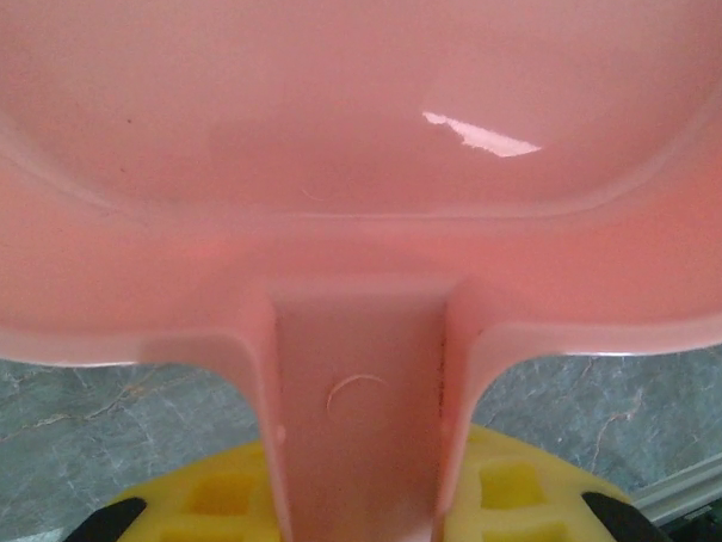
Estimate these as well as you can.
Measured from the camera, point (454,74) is 72 mm away.
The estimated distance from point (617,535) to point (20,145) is 98 mm.
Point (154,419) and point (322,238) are 252 mm apart.
